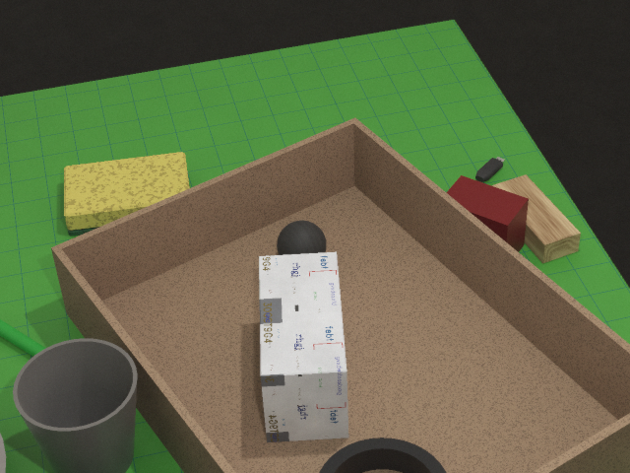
At what distance from the camera does the box at 302,348 appear?
It's roughly 90.4 cm from the lens.
Is the cup at 79,399 nearer to the camera than the plug at 489,169, or the other way round?
Closer: the cup
Find the depth of the point at 340,343.
Looks like 90.7 cm.
The ball at 301,238 closer than 53 cm to the lens?
no
Tell me how far into the scene the point at 143,32 sits, measured from the camera.
305.6 cm, roughly.
need distance the point at 19,409 to the point at 189,249
Close to 26.3 cm.
At what distance from the camera does the point at 19,409 appear?
86.5 cm.
